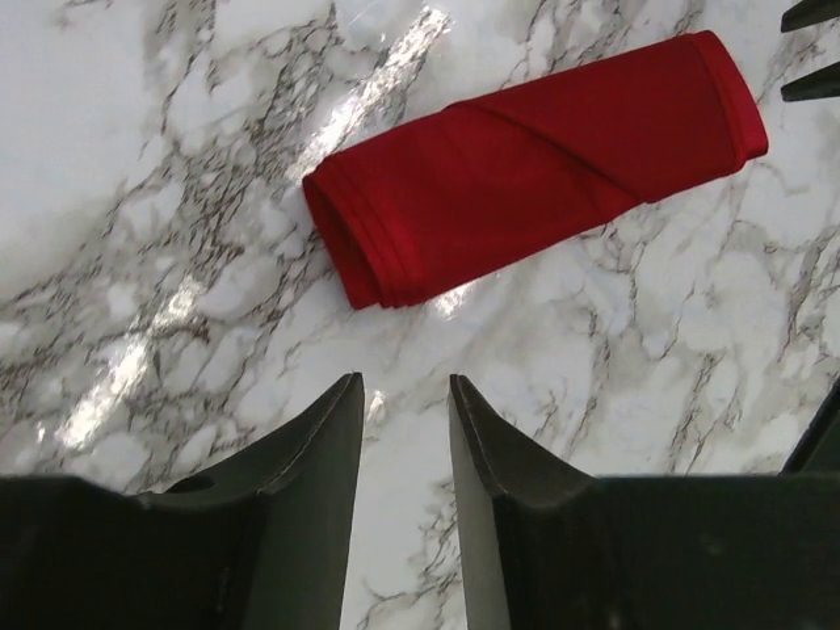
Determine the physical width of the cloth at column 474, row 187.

78 mm.

